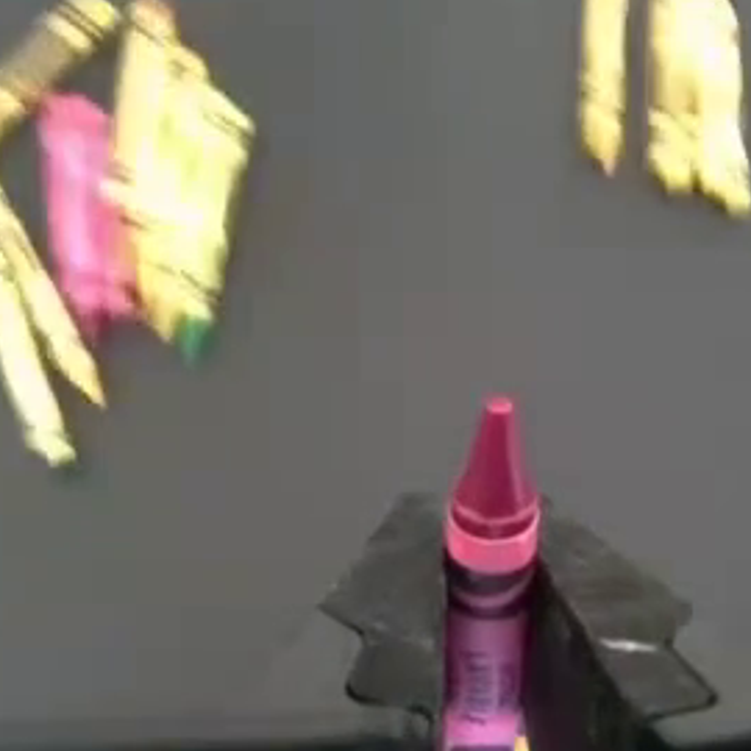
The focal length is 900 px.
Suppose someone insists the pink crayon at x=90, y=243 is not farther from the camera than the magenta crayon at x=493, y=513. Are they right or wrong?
wrong

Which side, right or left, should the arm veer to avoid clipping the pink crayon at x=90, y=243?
right

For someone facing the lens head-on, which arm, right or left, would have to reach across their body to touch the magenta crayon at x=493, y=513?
right

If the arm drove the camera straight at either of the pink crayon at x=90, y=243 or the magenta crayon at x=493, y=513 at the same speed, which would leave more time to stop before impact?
the pink crayon

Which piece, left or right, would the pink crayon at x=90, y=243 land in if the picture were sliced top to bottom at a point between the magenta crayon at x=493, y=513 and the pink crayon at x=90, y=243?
left

